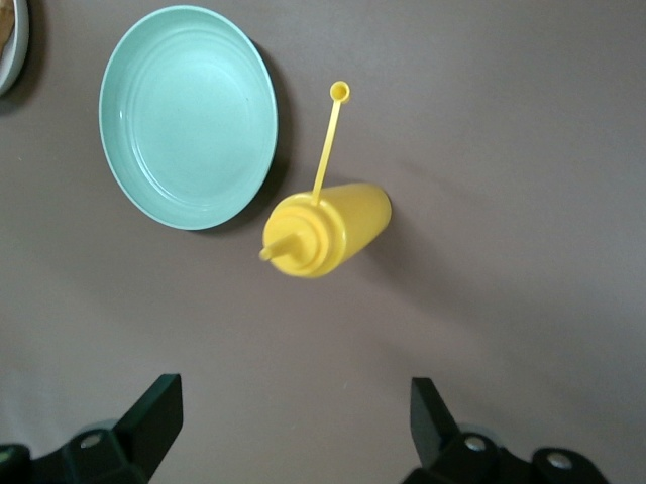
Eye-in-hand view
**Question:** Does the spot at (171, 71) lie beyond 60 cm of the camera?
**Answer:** No

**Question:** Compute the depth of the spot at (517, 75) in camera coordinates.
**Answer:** Approx. 28.5 cm

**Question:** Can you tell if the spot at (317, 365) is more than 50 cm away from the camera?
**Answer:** No

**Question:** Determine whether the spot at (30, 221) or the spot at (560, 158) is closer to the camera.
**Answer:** The spot at (560, 158)

